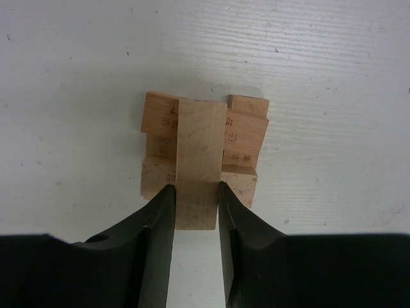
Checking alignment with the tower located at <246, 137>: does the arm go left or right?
right
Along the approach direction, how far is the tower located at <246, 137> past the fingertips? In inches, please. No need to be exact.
1 in
